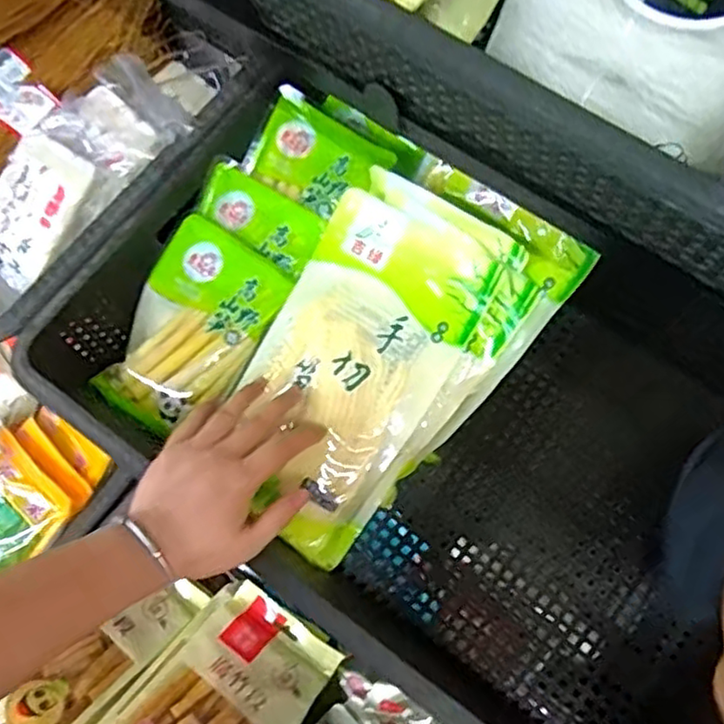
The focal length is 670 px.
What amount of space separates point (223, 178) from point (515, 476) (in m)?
0.35

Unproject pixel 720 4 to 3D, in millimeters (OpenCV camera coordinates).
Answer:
(143, -141, 283)

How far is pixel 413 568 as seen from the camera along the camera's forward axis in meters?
0.53

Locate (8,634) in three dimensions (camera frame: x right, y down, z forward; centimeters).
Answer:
(-19.1, 14.7, 34.6)

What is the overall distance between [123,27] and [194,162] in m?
0.20

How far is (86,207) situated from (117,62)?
0.527 feet

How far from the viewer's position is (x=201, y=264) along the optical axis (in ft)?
1.86

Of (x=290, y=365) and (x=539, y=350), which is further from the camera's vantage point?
(x=539, y=350)

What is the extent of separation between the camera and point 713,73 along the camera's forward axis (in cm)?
29.6

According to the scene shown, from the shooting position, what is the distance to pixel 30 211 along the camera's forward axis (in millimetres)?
588

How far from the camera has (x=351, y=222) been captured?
538mm

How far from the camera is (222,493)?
0.43 meters

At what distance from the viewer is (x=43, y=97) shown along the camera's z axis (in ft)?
2.10

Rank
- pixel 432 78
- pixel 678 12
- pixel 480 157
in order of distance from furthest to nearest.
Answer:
1. pixel 480 157
2. pixel 432 78
3. pixel 678 12

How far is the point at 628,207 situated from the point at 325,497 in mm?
287

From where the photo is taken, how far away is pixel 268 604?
62.8 cm

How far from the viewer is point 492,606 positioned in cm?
51.0

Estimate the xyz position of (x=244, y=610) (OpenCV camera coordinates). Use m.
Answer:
(-0.111, 0.235, 0.611)

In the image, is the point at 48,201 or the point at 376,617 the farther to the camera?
the point at 48,201

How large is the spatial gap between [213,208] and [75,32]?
0.839ft

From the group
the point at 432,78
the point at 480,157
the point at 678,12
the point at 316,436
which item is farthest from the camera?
the point at 316,436

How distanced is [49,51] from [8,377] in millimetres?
331
